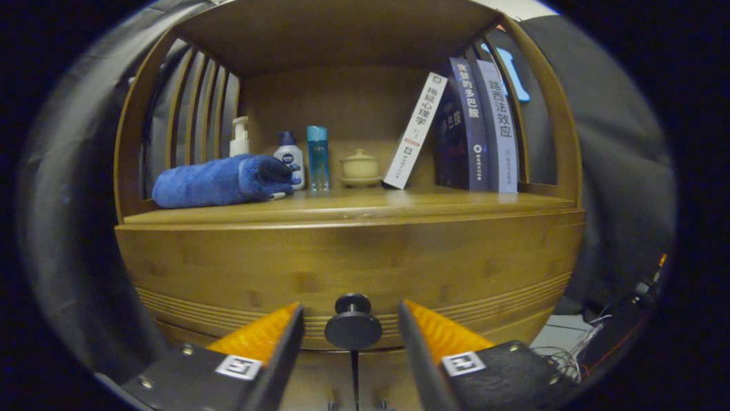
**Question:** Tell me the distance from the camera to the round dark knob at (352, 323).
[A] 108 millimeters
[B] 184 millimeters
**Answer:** A

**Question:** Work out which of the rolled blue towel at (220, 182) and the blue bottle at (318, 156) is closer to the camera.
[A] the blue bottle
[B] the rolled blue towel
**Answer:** B

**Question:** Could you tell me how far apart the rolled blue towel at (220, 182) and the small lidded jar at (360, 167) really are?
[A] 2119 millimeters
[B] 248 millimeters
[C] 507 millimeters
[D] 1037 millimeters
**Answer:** B

